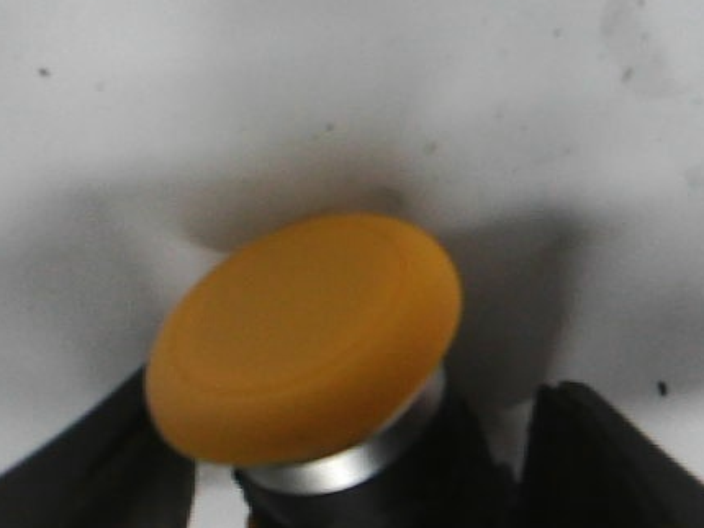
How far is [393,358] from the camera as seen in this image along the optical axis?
0.283 feet

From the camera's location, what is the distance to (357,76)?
0.329ft

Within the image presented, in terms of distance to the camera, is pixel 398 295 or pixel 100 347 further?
pixel 100 347

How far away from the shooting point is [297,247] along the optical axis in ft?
0.331

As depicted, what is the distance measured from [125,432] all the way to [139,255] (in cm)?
2.5

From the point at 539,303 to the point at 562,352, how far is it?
0.035ft

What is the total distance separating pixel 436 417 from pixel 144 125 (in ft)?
0.171

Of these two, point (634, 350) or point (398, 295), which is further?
point (634, 350)

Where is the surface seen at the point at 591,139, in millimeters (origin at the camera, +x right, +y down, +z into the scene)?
(33, -17, 108)

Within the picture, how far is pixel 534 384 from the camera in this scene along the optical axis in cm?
12.8

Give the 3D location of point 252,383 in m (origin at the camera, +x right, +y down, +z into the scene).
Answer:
(-0.011, 0.013, 0.087)

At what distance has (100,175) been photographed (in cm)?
10.3

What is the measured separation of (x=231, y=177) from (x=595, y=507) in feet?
0.199

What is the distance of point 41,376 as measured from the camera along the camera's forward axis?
11.7 centimetres

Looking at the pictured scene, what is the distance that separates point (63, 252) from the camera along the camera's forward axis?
0.354 ft

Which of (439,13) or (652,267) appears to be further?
(652,267)

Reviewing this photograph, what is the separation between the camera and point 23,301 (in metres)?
0.111

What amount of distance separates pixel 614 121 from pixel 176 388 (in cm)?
6.6

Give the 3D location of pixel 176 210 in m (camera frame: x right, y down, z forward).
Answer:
(-0.023, -0.007, 0.107)

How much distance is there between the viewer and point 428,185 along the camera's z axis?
0.109m

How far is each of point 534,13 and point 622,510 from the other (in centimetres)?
6.0
